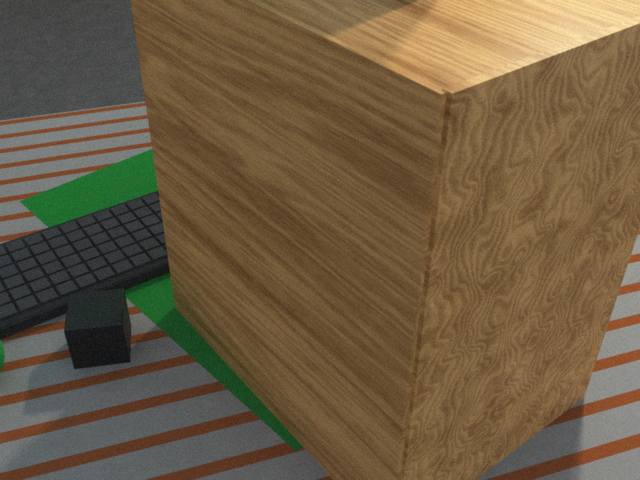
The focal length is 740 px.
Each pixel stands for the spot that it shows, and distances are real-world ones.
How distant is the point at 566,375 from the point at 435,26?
0.316m

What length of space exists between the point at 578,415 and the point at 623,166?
9.66 inches

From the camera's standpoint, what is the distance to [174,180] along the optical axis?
0.591 m

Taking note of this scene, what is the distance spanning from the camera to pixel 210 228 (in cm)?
56.8

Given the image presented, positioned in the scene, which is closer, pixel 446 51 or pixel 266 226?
pixel 446 51

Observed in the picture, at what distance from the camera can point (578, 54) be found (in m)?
0.360

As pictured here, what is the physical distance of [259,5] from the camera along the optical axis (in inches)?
15.80

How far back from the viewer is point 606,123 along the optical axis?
413 millimetres

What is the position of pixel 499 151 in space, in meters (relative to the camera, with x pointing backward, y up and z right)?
(-0.358, 0.043, 0.087)

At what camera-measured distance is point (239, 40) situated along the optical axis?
1.413ft

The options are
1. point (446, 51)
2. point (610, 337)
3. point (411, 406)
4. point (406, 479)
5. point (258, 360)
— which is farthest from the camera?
point (610, 337)

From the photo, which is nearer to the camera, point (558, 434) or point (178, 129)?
point (178, 129)

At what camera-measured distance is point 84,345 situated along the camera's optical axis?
0.628 metres

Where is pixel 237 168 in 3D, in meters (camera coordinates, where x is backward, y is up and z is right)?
(-0.494, 0.048, -0.055)

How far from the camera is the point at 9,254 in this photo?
0.752m

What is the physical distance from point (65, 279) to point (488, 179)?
48.6 cm

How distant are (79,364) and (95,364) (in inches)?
0.52
